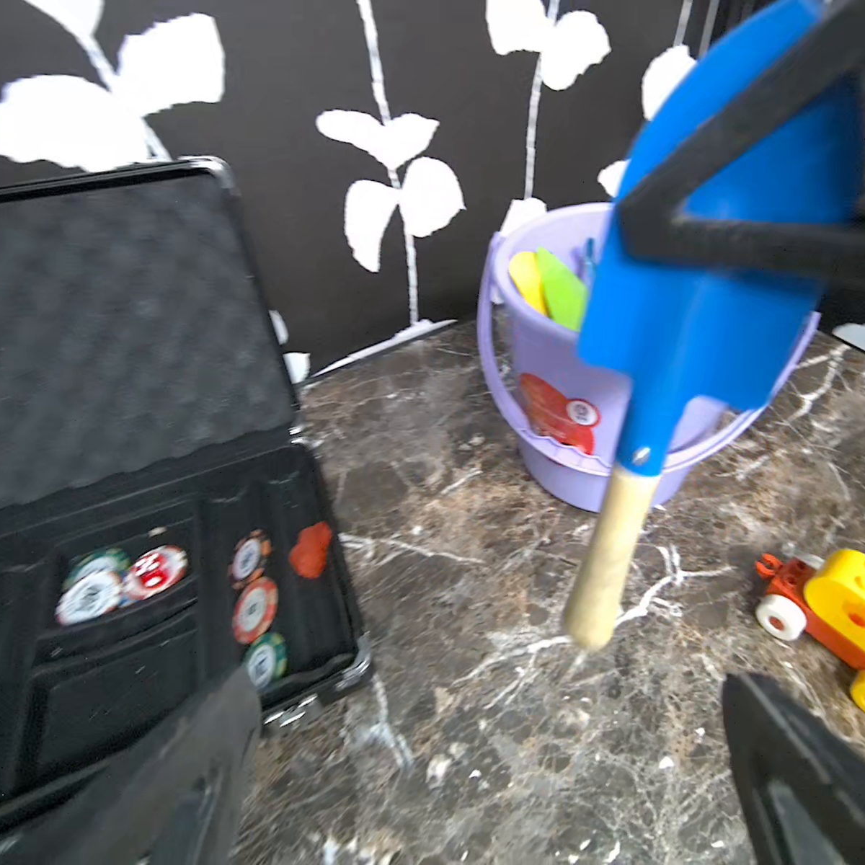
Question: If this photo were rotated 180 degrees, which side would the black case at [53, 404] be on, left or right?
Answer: right

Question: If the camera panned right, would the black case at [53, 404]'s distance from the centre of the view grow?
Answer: yes

